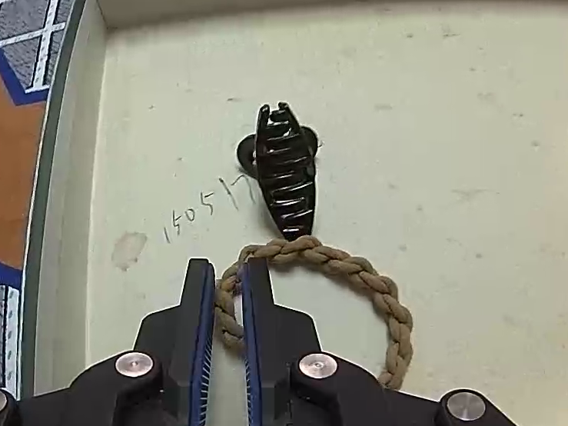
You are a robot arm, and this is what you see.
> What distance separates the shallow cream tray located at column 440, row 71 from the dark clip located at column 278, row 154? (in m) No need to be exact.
around 0.09 m
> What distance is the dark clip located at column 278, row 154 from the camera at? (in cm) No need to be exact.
around 14 cm
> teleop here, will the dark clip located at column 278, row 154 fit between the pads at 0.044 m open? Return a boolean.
true
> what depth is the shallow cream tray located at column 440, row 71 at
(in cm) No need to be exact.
around 18 cm
